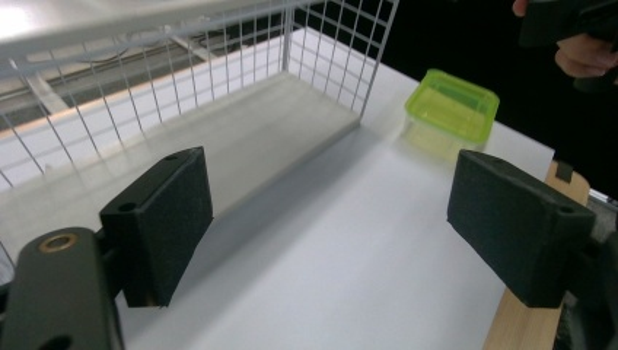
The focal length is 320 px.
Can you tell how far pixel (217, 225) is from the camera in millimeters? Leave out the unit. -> 309
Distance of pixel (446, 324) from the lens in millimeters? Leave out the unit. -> 276
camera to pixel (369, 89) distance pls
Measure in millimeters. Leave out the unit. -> 416
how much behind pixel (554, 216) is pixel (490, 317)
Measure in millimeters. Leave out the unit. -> 218
